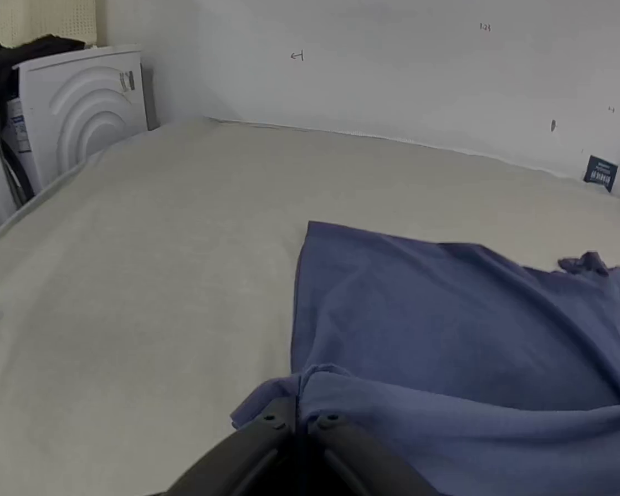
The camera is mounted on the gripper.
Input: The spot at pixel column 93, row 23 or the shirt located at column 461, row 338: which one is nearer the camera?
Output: That would be the shirt located at column 461, row 338.
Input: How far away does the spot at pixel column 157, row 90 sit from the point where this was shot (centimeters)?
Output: I'd estimate 114.5 centimeters.
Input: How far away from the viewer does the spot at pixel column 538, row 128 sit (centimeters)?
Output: It's about 93.2 centimeters away.
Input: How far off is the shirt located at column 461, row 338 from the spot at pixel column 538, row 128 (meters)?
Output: Roughly 1.091 meters.
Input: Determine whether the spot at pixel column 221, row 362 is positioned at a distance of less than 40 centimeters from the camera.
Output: Yep.
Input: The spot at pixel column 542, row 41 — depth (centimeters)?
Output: Roughly 76.0 centimeters from the viewpoint.
